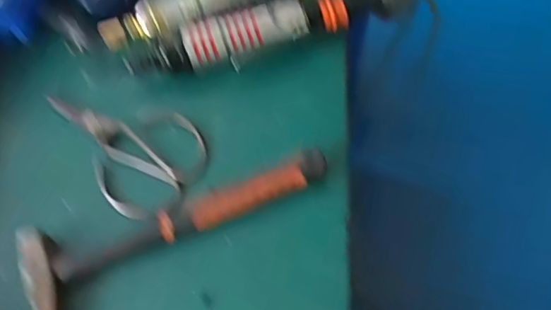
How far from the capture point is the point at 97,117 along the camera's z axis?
0.467 m

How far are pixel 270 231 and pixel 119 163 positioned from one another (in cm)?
15.6

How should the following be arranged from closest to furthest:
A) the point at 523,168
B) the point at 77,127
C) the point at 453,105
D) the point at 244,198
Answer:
the point at 244,198 → the point at 77,127 → the point at 453,105 → the point at 523,168

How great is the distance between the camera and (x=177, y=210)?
413 millimetres

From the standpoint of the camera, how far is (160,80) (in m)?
0.480

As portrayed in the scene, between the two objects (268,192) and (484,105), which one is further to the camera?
(484,105)

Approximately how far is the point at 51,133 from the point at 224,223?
198 millimetres

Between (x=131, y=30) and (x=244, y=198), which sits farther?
(x=131, y=30)

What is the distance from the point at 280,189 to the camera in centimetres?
41.3

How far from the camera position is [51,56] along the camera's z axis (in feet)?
1.669

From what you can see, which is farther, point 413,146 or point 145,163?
point 413,146

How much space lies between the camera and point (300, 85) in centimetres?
47.4

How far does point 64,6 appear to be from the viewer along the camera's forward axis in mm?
529

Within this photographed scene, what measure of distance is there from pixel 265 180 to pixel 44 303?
19.4 cm

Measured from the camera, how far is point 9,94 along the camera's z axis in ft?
1.655

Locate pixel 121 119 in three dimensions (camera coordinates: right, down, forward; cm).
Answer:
(-14.5, -3.3, 46.7)

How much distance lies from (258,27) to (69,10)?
21.1 centimetres

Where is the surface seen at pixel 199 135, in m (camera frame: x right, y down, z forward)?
(-0.071, -0.018, 0.463)

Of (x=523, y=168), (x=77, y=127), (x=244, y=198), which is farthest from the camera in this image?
(x=523, y=168)

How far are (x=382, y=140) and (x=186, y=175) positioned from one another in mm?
806

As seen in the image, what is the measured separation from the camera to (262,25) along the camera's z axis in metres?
0.474

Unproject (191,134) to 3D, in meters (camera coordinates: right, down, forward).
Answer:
(-0.079, -0.019, 0.464)

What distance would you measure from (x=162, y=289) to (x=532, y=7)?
0.862 m
